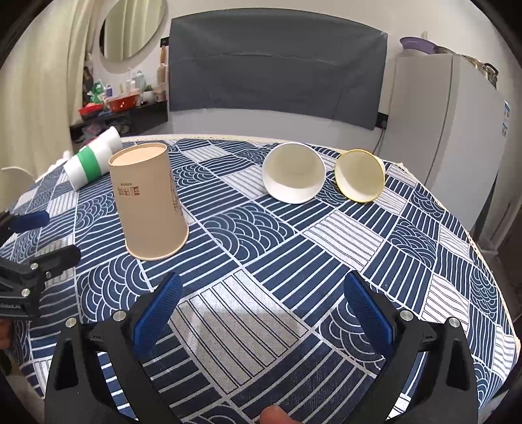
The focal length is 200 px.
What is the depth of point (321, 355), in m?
0.10
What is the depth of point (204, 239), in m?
0.18
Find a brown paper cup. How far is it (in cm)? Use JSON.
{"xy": [155, 225], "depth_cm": 14.5}
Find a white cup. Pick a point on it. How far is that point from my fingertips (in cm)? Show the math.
Where the fingertips would meet: pixel (262, 271), depth ≈ 12.9 cm
White cup: pixel (294, 171), depth ≈ 24.4 cm
Ahead = object depth − fingertip depth = 24.4 − 12.9 = 11.5 cm
Right of the fingertips ≈ 4.1 cm
Down from the fingertips ≈ -9.3 cm
Straight-line distance = √(ahead² + right² + down²) = √(11.5² + 4.1² + (-9.3)²) = 15.3 cm
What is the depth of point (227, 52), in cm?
75.1
